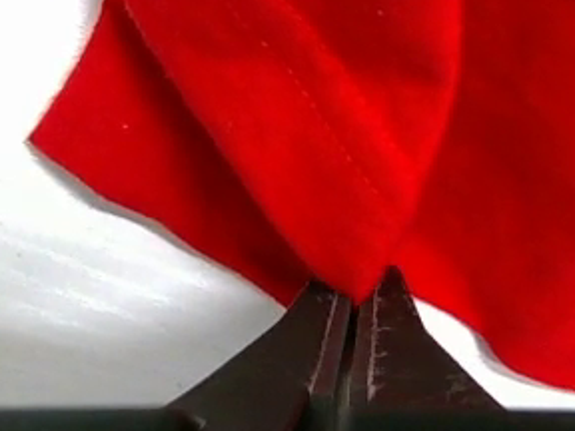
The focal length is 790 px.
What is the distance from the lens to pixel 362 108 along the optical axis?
137mm

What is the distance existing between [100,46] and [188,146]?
0.02 meters

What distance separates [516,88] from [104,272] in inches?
3.26

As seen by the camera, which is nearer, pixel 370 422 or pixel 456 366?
pixel 370 422

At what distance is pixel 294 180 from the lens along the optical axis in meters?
0.13

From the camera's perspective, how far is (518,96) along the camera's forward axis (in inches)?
5.78

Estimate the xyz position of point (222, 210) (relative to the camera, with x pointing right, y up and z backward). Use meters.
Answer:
(-0.011, 0.001, -0.142)

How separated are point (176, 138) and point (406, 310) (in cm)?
5.1

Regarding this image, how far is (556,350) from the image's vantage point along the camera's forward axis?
0.16 m

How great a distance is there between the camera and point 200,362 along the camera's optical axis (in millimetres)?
149

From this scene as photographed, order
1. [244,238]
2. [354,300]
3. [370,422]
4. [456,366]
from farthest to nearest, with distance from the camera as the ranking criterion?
[244,238] → [354,300] → [456,366] → [370,422]

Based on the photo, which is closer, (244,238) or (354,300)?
(354,300)

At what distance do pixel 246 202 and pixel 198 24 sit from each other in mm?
32

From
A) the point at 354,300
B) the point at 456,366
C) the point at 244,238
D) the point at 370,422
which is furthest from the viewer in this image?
the point at 244,238

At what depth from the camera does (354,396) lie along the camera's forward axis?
0.281 ft

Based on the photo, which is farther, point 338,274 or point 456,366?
point 338,274

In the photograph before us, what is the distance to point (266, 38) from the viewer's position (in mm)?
131

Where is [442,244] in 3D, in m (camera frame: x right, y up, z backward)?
(0.031, -0.006, -0.154)

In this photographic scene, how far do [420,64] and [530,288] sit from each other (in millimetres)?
54

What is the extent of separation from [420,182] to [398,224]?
0.01 metres

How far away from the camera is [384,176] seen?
138 mm

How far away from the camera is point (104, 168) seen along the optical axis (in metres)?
0.14

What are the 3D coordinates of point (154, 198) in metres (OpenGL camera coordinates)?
(-0.022, 0.003, -0.139)
